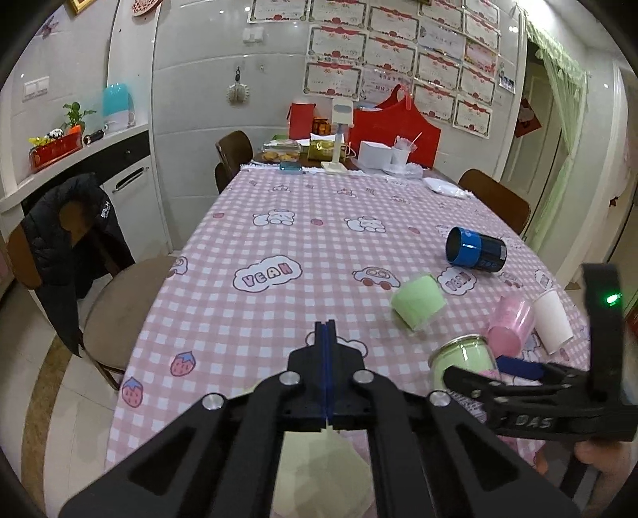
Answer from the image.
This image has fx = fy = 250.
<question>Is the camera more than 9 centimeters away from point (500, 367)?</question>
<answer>yep</answer>
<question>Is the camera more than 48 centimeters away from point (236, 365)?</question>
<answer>nope</answer>
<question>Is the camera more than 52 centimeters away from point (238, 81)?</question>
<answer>yep</answer>
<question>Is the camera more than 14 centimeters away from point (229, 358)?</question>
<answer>yep</answer>
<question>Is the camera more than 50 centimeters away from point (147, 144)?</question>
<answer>yep</answer>
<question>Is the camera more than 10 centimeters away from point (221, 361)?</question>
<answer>yep</answer>
